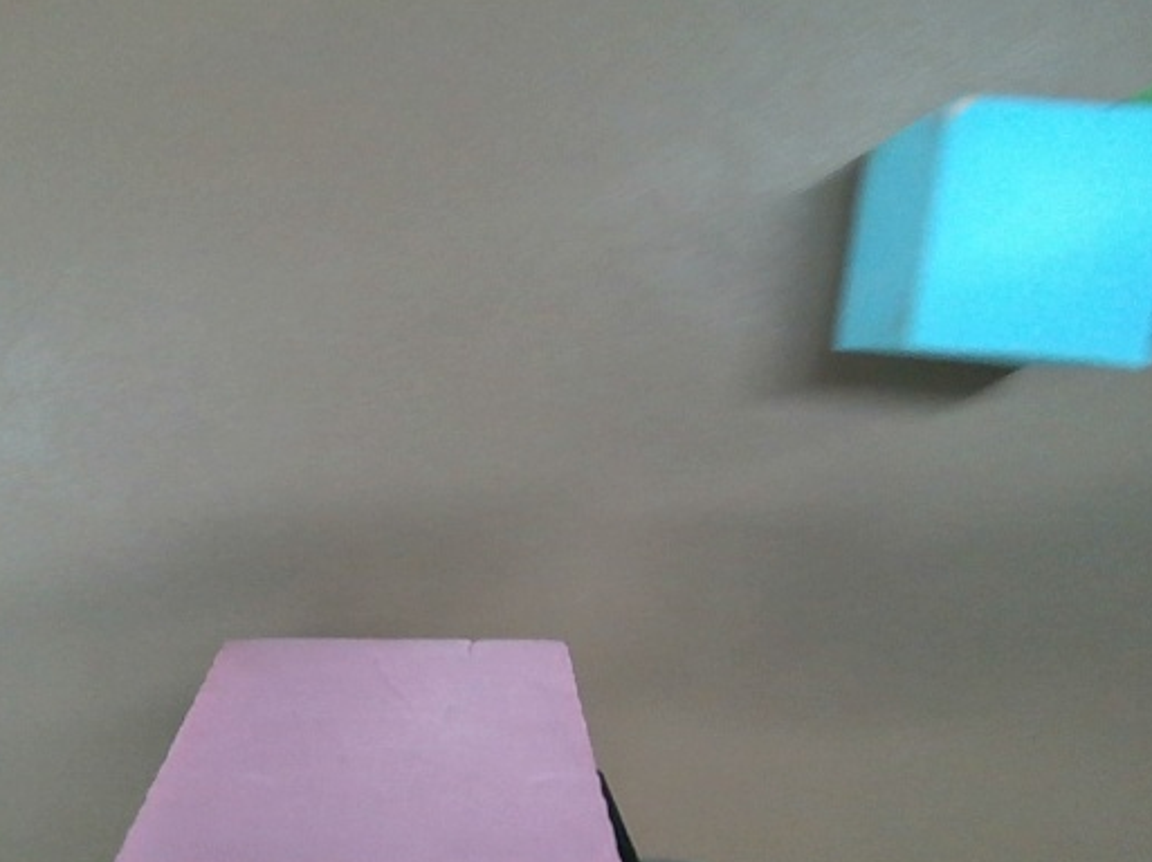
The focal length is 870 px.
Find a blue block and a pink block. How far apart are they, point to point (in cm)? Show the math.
Blue block: at (1009, 236), depth ≈ 21.2 cm
Pink block: at (373, 827), depth ≈ 10.9 cm
Difference in the image plane ≈ 18.0 cm
Depth difference = 21.2 − 10.9 = 10.3 cm
Total distance = √(difference in the image plane² + depth difference²) = √(18.0² + 10.3²) = 20.7 cm
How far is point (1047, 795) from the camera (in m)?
0.288
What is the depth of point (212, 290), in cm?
29.8
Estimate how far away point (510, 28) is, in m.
0.275
